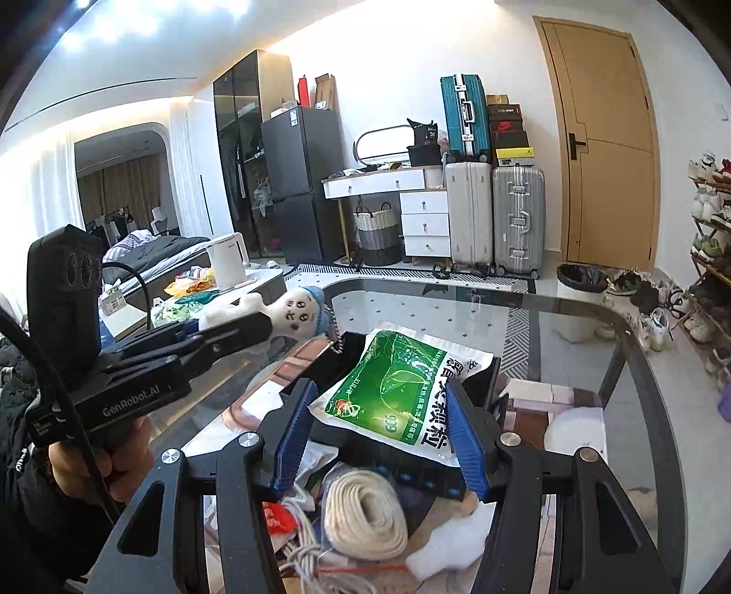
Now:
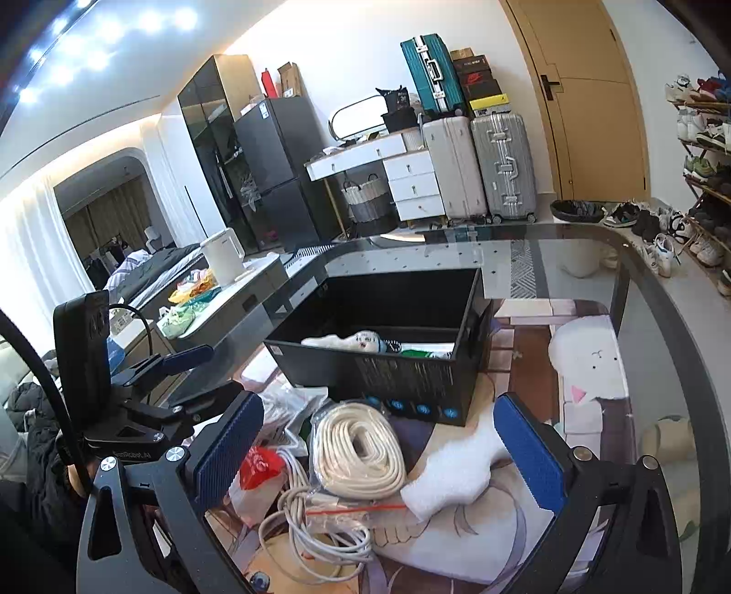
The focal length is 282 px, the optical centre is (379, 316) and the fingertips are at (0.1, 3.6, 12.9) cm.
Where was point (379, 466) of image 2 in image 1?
[385, 531]
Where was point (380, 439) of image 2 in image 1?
[388, 507]
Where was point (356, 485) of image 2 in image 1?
[365, 548]
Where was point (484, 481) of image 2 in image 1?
[478, 555]
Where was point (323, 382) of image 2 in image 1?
[334, 443]
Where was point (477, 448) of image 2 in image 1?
[475, 525]
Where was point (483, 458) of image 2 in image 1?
[479, 534]
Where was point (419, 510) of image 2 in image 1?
[419, 574]
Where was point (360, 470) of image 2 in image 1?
[368, 534]
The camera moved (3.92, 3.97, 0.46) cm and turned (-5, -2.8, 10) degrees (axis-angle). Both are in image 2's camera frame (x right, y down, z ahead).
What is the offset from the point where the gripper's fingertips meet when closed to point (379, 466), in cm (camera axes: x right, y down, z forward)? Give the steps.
In image 1: (385, 531)
Lens distortion: too large to triangulate
Depth by eye ~ 17.0 cm
Right of the camera ~ 0.0 cm
Down from the camera ~ 10.0 cm
Offset = (right, down, depth) - fingertips = (0.0, 10.0, 17.0) - (0.1, 3.6, 12.9) = (-0.1, 6.4, 4.1) cm
Between the fingers? no
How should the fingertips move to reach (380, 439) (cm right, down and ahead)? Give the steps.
In image 1: (388, 507)
Lens distortion: too large to triangulate
Depth by eye ~ 18.8 cm
Right of the camera ~ 0.1 cm
Down from the camera ~ 8.8 cm
Offset = (right, down, depth) - fingertips = (0.1, 8.8, 18.8) - (0.1, 3.6, 12.9) = (0.0, 5.2, 5.9) cm
Between the fingers? no
